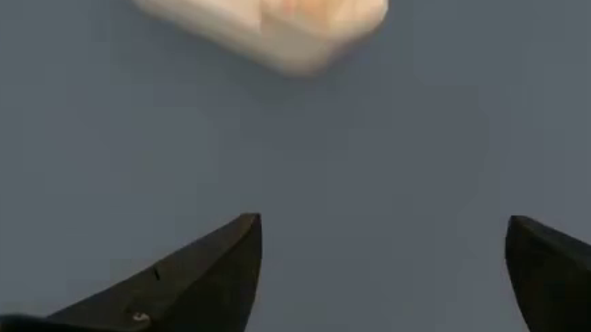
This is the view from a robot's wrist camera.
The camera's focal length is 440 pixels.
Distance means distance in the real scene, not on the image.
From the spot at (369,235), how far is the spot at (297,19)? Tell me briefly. ~12.7cm
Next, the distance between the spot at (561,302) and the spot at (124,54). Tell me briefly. It comes to 22.3cm.
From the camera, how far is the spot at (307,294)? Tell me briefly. It's roughly 23.4cm from the lens.
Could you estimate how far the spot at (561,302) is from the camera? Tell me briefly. 7.0cm.
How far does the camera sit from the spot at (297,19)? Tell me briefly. It's about 16.7cm away.
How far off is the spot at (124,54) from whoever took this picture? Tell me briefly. Close to 23.1cm.
